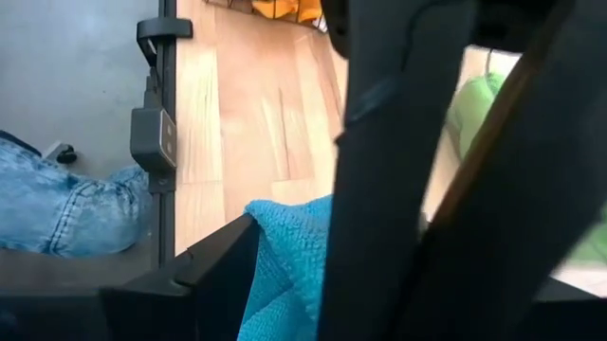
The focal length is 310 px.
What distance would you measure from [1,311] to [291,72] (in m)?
0.338

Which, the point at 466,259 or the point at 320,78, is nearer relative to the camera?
the point at 466,259

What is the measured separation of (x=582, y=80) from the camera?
0.037m

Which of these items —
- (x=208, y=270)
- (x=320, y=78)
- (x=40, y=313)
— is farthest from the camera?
(x=320, y=78)

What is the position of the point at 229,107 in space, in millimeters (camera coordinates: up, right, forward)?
(67, -79, 319)

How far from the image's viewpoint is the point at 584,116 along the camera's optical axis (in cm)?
3.8

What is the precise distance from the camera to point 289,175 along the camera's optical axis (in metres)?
0.306

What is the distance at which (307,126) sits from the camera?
0.327 metres

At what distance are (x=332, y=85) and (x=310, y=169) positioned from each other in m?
0.106

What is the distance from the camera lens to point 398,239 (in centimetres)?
4.7

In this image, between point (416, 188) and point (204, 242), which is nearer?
point (416, 188)

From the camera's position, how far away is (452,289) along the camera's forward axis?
48mm

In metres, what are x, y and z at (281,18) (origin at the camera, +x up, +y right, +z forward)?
(0.184, -0.029, 0.366)

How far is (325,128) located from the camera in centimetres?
33.0

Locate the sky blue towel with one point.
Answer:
(288, 256)

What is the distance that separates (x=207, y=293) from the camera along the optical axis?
61 mm

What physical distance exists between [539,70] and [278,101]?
0.307 meters
